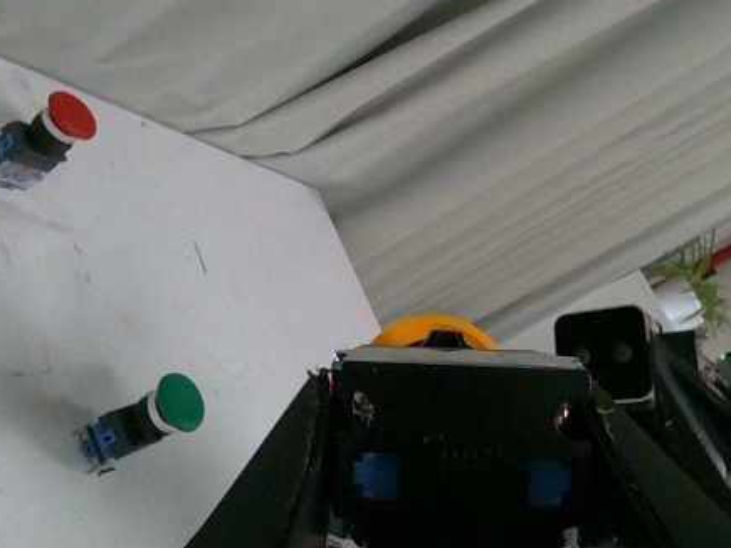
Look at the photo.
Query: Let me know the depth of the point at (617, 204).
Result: 53.1 in.
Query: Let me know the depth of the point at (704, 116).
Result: 43.3 in.
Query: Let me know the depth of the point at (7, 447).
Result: 15.2 in.
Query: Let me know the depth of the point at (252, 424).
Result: 23.8 in.
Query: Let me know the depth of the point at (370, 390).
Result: 3.5 in.
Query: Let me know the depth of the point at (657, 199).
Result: 56.6 in.
